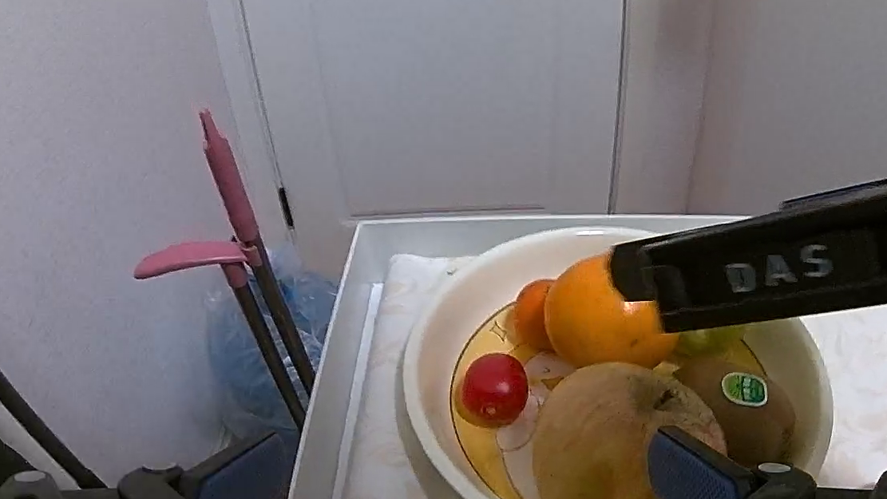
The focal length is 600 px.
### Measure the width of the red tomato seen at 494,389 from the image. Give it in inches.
My estimate is 1.2 in.

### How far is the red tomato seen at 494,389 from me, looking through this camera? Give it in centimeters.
About 25.7 cm.

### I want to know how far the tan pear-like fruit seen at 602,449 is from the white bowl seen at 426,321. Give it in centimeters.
They're about 11.9 cm apart.

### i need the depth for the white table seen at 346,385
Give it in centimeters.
Maybe 27.1 cm.

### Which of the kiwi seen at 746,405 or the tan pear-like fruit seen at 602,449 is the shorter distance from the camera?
The tan pear-like fruit is nearer the lens.

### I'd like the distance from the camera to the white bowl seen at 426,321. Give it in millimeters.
Depth: 280 mm.

